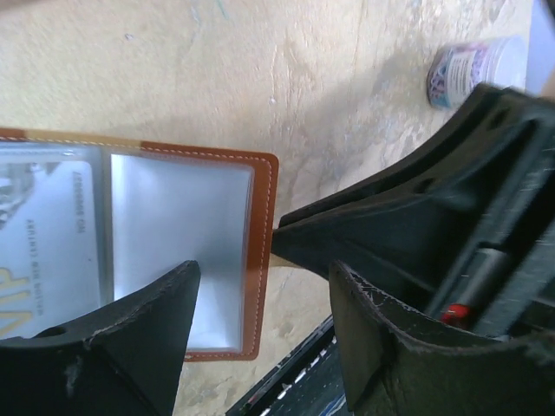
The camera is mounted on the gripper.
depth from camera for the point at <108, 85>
139 mm
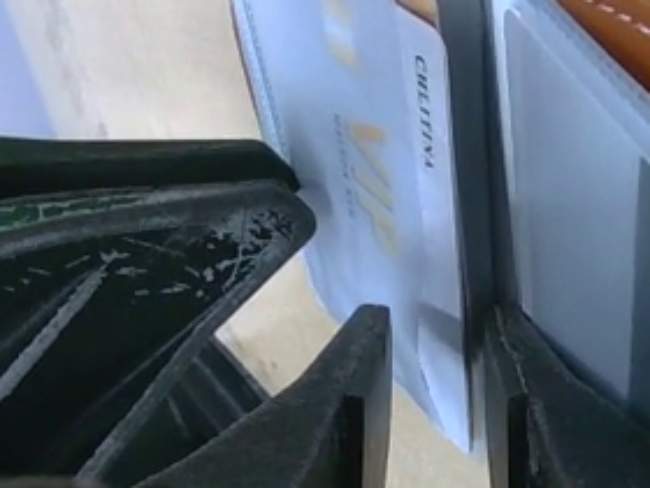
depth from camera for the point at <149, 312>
166 mm
